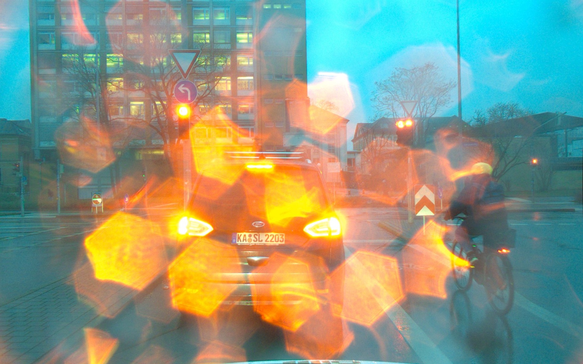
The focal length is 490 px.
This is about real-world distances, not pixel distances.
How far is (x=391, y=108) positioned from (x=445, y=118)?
136 inches

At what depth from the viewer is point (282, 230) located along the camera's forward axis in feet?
15.4

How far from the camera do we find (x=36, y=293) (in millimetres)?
6071

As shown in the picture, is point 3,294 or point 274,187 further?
point 3,294

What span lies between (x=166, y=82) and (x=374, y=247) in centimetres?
664

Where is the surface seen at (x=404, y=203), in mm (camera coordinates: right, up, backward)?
(2773, -606, -12590)

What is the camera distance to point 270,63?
42.1 feet

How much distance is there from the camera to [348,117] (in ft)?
52.3

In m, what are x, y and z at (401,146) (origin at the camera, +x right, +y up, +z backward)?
(2.69, 0.79, -12.55)

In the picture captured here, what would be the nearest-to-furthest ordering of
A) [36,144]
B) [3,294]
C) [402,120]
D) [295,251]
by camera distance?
[295,251] < [3,294] < [402,120] < [36,144]

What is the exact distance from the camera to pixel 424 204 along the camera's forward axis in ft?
40.9

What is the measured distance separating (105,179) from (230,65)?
61.1ft

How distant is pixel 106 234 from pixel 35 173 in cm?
4336

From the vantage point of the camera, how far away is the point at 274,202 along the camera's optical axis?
4.75m

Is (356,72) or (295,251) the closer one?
(295,251)

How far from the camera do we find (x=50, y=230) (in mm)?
27347

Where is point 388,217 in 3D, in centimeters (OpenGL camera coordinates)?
(236, -93, -1254)

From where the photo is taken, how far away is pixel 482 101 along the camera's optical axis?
1203 centimetres

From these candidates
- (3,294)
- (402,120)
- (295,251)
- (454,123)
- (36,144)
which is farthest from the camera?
(36,144)

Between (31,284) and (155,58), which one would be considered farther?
(155,58)

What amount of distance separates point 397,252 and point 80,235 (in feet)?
70.0

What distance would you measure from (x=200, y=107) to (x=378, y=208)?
522cm

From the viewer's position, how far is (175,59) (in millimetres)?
12479
